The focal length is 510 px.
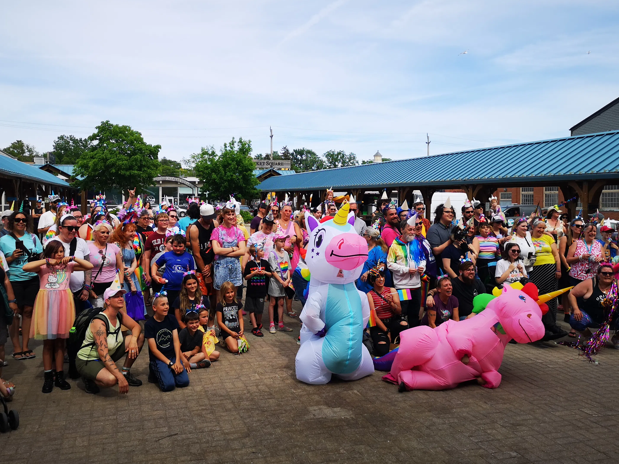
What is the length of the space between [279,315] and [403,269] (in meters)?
2.24

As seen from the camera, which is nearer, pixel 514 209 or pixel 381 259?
pixel 381 259

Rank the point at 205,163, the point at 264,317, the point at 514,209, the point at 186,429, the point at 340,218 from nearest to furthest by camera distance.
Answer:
1. the point at 186,429
2. the point at 340,218
3. the point at 264,317
4. the point at 514,209
5. the point at 205,163

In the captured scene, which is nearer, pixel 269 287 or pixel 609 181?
pixel 269 287

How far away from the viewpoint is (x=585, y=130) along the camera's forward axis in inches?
1186

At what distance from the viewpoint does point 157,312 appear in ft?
18.5

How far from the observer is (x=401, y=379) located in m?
5.44

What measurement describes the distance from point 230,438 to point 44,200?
28.5 meters

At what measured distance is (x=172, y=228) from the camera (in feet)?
26.1

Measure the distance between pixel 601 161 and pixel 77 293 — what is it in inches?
520

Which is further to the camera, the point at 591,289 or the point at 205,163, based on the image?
the point at 205,163

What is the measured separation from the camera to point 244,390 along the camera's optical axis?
17.7 feet

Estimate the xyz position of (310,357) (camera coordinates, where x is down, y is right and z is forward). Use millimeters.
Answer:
(1342, 12, 5532)

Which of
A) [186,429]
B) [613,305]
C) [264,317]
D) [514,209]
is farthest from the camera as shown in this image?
[514,209]

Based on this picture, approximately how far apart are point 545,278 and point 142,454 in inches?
243

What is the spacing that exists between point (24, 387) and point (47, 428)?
3.80 ft

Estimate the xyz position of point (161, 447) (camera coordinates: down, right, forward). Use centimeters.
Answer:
(172, -118, 412)

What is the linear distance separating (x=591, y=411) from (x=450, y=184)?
547 inches

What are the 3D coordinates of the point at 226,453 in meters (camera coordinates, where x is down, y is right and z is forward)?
(1.72, -0.65, 4.02)

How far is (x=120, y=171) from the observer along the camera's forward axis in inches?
1454

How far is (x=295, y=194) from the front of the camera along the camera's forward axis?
40.5 metres

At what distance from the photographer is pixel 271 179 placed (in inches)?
1790

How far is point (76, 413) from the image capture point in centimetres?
478
